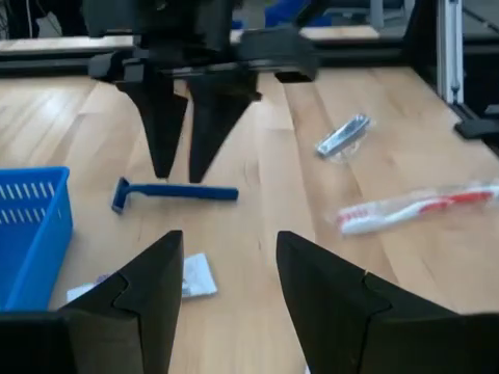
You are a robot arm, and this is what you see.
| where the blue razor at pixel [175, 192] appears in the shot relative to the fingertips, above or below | above |
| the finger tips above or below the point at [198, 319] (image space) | above |
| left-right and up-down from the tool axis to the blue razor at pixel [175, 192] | 1 inch left, 2 inches down |
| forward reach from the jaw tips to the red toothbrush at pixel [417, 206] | 7 inches |
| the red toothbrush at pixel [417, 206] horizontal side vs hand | right |
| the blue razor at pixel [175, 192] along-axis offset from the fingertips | 8 inches |
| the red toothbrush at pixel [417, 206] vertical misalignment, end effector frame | 2 inches down |
